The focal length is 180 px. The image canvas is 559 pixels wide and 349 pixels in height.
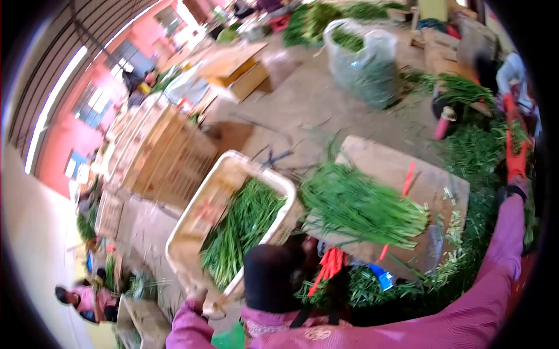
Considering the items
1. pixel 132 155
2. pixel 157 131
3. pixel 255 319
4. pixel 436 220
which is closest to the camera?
pixel 255 319

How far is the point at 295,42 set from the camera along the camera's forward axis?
1.855m

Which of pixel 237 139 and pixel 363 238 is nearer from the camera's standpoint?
pixel 363 238

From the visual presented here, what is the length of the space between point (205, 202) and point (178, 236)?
257mm

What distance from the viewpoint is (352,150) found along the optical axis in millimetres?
665

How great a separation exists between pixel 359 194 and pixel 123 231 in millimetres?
2602

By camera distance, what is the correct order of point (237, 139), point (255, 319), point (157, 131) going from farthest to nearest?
point (237, 139), point (157, 131), point (255, 319)

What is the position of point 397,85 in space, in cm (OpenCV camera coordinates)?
(83.4, -61.8, 87.9)

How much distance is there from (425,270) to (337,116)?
107.8cm

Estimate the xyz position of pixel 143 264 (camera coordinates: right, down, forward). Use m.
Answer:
(-1.342, 0.910, 1.297)

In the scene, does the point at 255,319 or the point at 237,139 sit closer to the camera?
the point at 255,319

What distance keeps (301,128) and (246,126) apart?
0.502 m

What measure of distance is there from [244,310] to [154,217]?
169.2cm

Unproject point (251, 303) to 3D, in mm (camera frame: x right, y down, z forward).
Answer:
(-67, 369, 419)

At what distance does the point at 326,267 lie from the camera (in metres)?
0.514

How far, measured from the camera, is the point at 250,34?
2460 mm

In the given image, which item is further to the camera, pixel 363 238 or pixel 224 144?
pixel 224 144

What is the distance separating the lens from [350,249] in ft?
1.733

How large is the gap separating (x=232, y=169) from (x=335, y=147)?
624 millimetres

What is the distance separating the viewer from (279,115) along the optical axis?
1394 millimetres

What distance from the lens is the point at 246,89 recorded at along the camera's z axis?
1.612 meters

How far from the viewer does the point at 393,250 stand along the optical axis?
0.456 metres

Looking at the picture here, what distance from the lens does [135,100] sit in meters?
2.493
